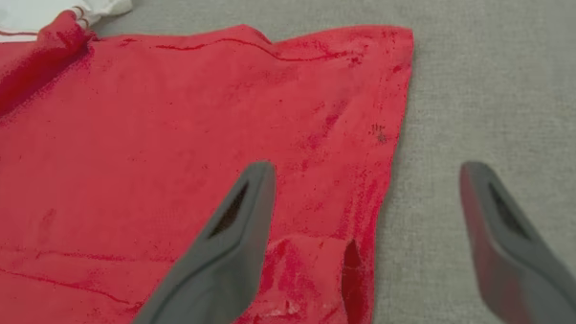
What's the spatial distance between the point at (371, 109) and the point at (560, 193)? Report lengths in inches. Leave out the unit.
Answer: 4.0
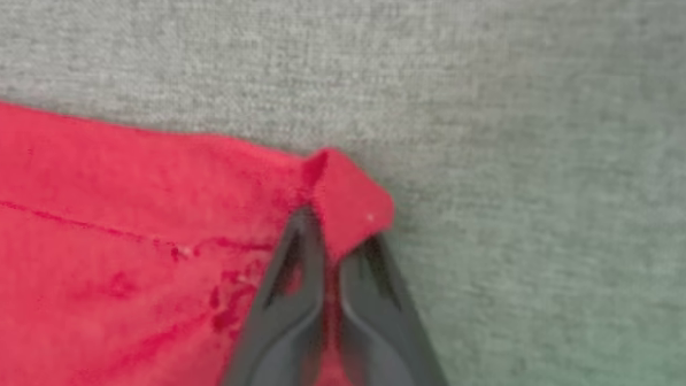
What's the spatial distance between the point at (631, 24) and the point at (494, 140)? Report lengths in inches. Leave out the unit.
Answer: 1.1
